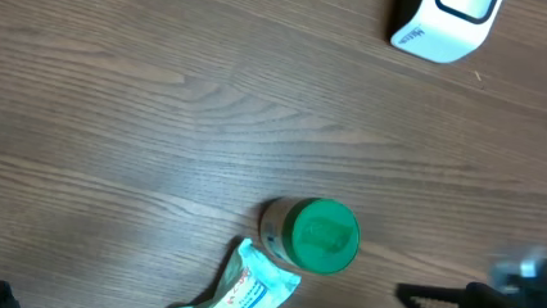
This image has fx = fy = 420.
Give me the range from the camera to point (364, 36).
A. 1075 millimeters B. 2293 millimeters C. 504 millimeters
C.

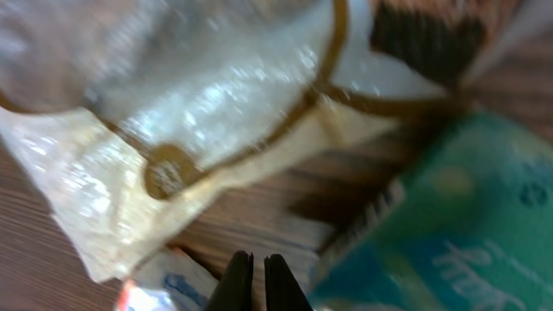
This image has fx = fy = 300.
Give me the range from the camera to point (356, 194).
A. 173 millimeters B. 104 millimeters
B.

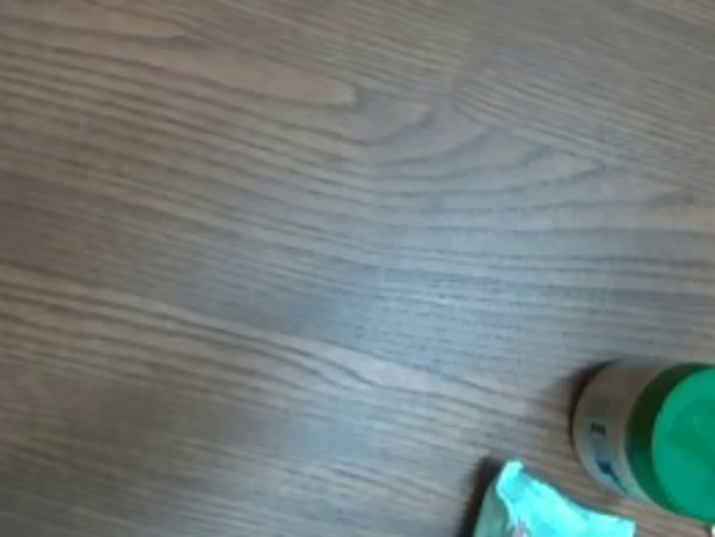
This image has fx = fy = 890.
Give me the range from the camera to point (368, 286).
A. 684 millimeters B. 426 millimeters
B.

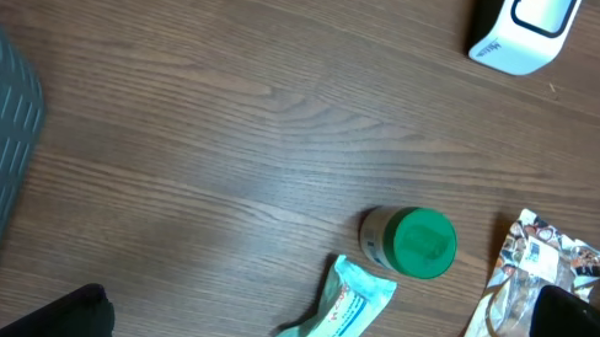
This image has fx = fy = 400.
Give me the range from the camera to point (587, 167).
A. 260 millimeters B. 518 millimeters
B.

